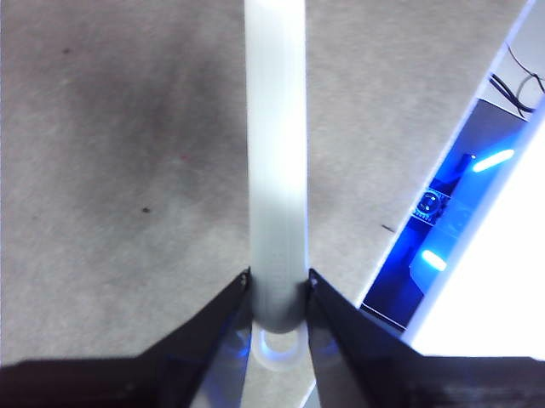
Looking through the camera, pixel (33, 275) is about 10.5 inches away.
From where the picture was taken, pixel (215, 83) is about 9.9 inches away.
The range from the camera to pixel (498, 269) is 9.4 inches.
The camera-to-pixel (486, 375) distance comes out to 2.1 inches.
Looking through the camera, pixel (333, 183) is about 9.7 inches away.
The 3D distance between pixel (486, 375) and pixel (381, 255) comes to 7.6 inches.
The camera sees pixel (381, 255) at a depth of 9.6 inches.
